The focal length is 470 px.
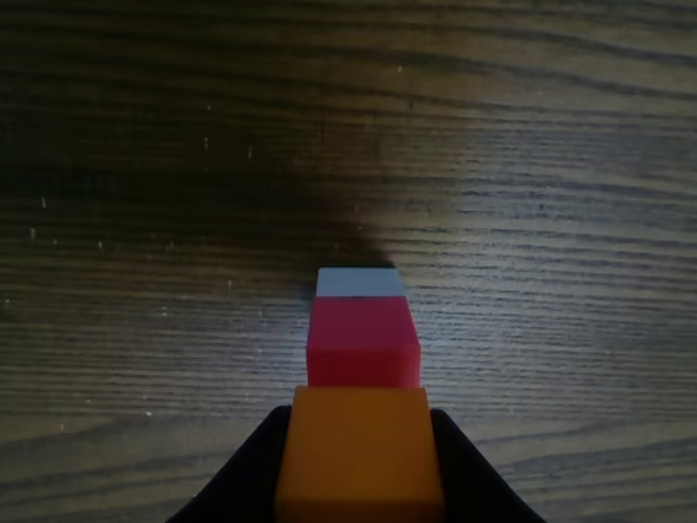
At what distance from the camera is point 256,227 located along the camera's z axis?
14.8cm

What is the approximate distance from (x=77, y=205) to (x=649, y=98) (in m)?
0.175

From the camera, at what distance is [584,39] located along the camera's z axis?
132 mm

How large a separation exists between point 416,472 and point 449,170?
0.094 metres

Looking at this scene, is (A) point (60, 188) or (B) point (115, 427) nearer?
(A) point (60, 188)

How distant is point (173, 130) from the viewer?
0.451ft

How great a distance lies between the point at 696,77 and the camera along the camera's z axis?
137 millimetres

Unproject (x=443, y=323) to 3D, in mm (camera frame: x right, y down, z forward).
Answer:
(33, 21, 161)

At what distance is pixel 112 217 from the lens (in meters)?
0.145

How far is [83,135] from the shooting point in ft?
0.450

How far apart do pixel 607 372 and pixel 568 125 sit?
0.091 meters

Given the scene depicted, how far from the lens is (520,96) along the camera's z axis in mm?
137

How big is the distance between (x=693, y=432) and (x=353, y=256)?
152 millimetres

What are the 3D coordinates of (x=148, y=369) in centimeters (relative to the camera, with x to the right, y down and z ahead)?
(-6.9, 3.8, 16.4)

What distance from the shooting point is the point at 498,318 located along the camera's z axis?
16.1 cm

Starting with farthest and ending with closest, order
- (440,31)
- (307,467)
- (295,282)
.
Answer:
(295,282) → (440,31) → (307,467)

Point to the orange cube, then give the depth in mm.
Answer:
(362, 458), 78 mm

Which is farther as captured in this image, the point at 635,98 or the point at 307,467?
the point at 635,98
